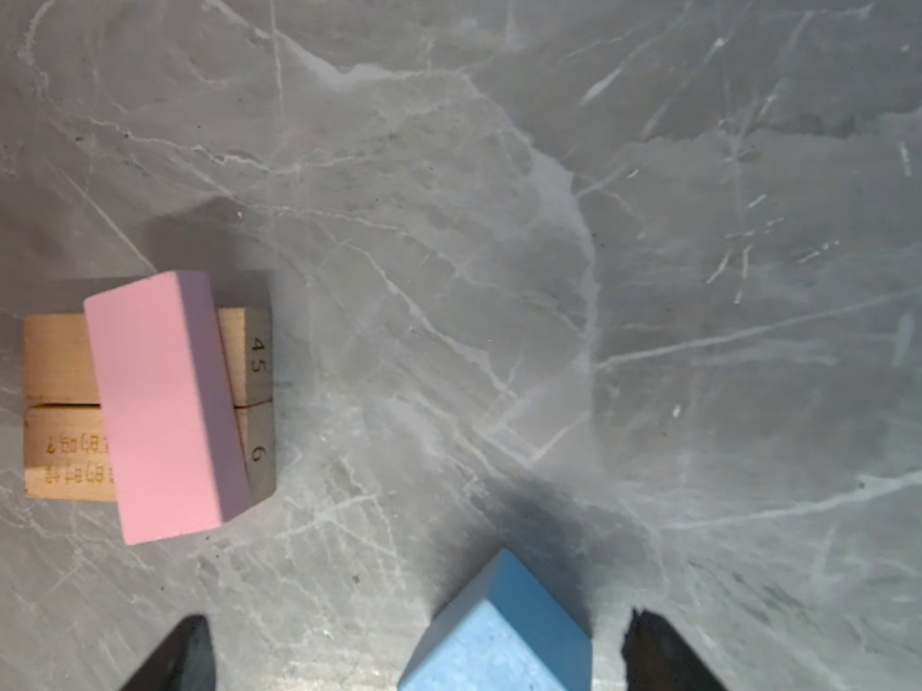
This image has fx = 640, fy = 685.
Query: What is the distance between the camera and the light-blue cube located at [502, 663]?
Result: 13.4 centimeters
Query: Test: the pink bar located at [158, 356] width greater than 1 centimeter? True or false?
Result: True
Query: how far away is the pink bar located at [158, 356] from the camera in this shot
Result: 16.1 centimeters
